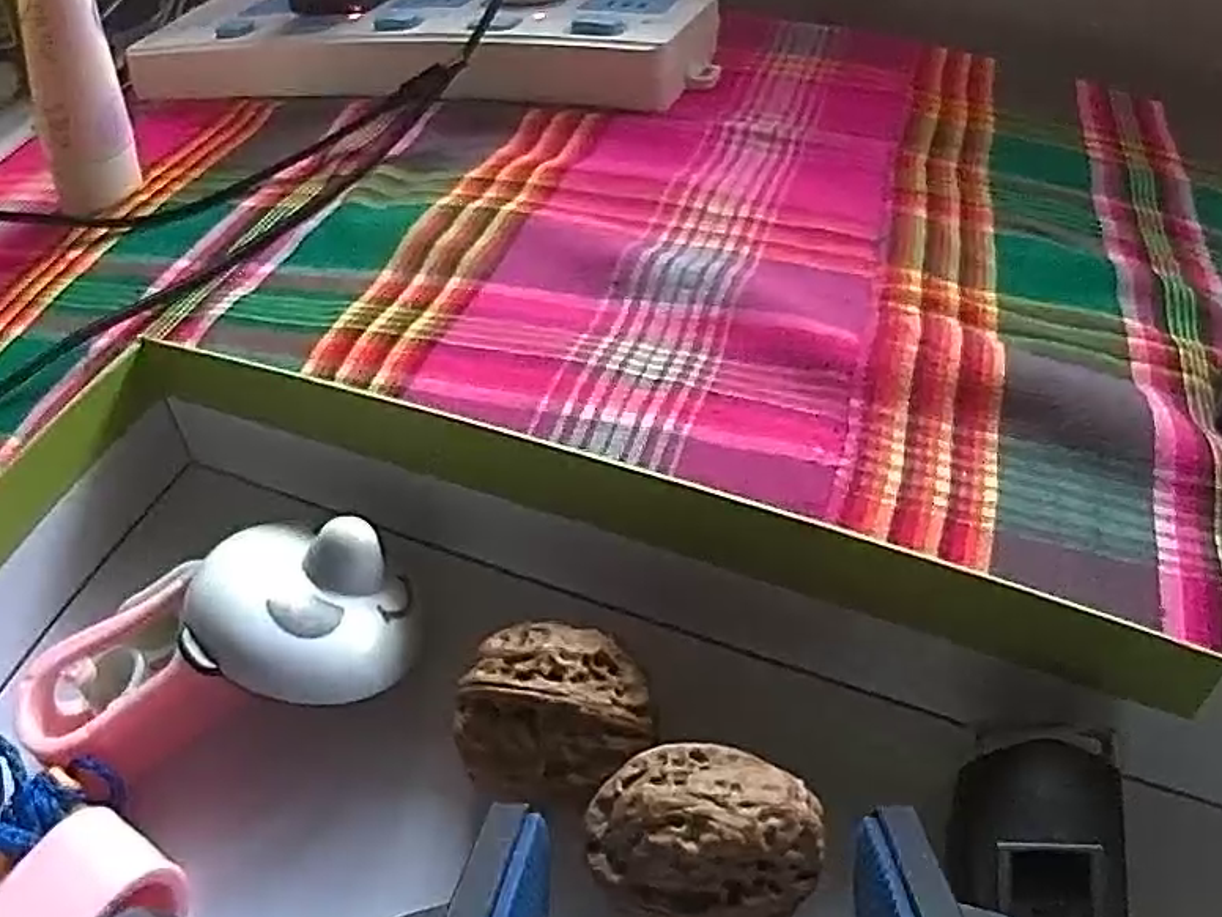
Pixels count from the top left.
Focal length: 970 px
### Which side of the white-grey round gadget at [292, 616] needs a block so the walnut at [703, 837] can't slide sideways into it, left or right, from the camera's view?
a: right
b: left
a

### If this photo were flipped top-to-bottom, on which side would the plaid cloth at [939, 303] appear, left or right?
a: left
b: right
b

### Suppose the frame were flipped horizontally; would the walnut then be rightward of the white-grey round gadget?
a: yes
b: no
b

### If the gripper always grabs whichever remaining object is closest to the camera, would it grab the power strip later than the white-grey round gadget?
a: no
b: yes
b

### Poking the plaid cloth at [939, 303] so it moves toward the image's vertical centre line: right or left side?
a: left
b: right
b

